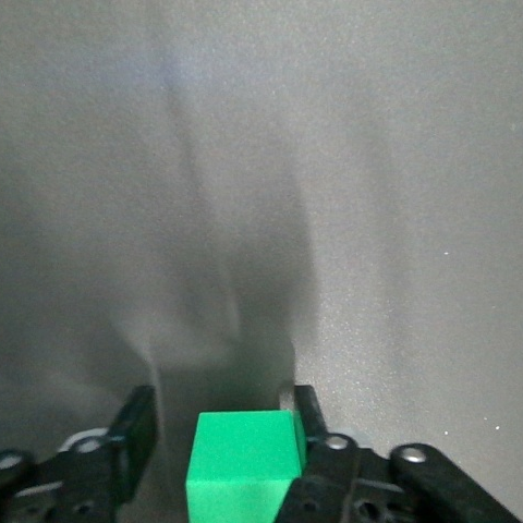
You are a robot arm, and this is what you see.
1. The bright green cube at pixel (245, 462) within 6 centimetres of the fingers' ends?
Yes.
